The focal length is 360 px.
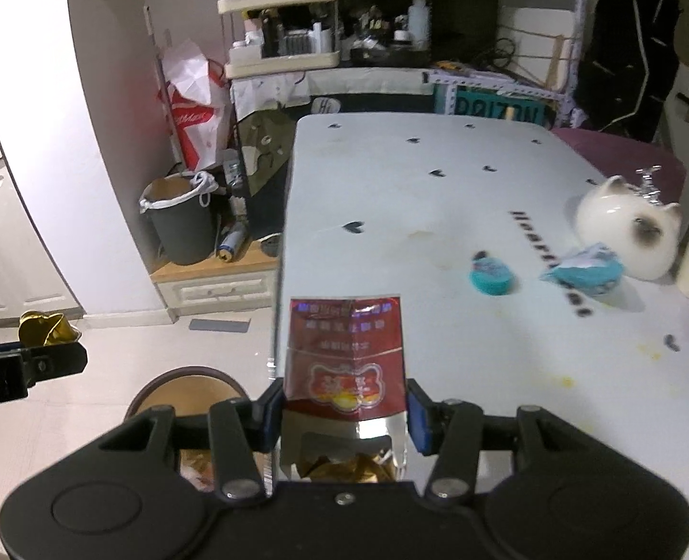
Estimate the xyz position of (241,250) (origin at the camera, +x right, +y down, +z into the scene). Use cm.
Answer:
(-36.6, -10.6, 123.1)

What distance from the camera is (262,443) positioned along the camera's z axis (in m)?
0.10

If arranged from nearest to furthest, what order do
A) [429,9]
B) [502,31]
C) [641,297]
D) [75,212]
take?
[641,297]
[429,9]
[75,212]
[502,31]

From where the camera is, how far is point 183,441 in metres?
0.08

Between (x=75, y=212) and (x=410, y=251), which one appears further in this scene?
(x=75, y=212)

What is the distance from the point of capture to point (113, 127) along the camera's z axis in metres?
0.88

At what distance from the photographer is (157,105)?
1.18 meters

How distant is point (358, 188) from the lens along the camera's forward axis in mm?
548

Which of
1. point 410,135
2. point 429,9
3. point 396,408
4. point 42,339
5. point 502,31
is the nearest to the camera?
point 396,408

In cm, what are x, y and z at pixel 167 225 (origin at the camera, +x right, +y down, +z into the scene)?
(-58.7, -18.8, 107.7)

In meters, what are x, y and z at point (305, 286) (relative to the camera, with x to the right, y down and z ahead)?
(-0.043, 0.007, 0.388)

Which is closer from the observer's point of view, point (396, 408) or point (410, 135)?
point (396, 408)

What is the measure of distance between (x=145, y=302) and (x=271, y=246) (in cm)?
57.4

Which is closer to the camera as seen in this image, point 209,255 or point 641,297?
point 641,297

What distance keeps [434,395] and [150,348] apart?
127.4 cm

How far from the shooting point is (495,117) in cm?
93.2

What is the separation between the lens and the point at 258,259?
3.951ft

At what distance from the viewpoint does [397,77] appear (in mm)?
898

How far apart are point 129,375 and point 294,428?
4.357 ft

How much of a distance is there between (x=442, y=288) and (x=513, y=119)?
79.9 cm

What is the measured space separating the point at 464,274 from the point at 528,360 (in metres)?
0.13

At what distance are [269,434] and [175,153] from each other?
5.264 feet

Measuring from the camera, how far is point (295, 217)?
491 millimetres
